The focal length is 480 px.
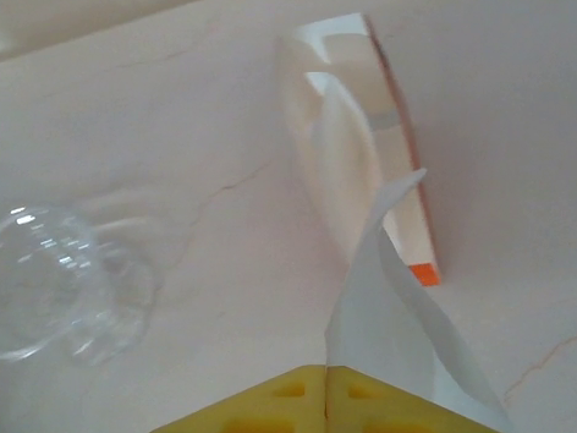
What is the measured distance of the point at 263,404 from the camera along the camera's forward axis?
0.245ft

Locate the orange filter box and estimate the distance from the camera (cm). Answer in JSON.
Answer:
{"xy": [355, 108], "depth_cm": 26.3}

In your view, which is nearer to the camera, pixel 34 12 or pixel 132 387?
pixel 132 387

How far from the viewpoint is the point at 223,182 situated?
16.09 inches

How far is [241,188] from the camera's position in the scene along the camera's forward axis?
40.1 centimetres

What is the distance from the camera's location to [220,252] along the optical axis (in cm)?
38.4

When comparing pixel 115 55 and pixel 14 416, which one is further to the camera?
pixel 115 55

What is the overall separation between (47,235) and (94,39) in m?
0.225

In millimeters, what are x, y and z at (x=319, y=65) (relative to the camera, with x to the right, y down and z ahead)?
(18, -86, 272)

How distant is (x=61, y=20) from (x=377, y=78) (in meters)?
0.432

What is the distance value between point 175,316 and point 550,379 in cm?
26.4

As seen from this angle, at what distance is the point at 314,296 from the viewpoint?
0.346 meters

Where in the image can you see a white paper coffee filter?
[389,292]

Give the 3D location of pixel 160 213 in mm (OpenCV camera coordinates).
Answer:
(-108, -3, 415)

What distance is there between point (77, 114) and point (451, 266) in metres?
0.390

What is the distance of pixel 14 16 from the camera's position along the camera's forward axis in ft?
1.755

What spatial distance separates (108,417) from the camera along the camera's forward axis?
14.10 inches

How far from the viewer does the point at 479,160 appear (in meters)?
0.347

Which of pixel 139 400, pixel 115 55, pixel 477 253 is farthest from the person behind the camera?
pixel 115 55
